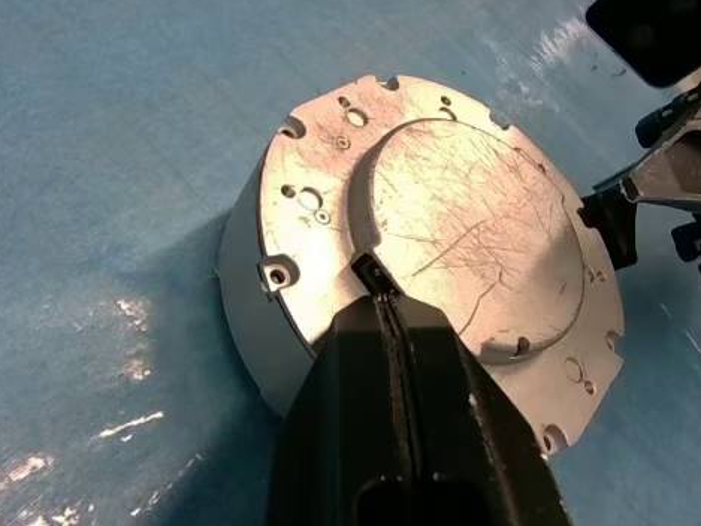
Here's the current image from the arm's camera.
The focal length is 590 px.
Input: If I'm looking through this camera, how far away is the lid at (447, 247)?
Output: Looks like 118 mm.
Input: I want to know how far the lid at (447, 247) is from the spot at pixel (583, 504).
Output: Looks like 105 mm.
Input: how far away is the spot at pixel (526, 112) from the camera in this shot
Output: Its depth is about 289 mm.
